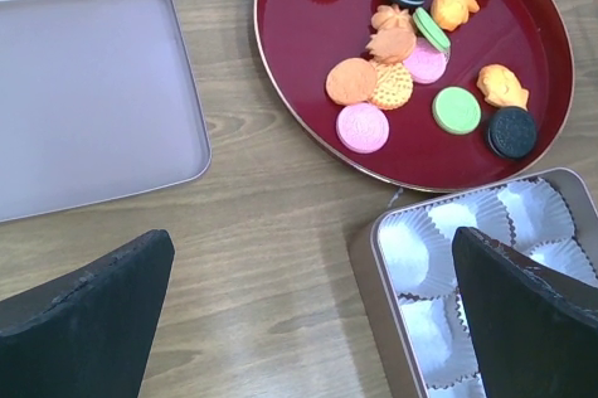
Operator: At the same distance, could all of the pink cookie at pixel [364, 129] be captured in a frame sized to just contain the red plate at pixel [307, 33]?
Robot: yes
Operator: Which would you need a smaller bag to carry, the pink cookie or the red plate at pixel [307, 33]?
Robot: the pink cookie
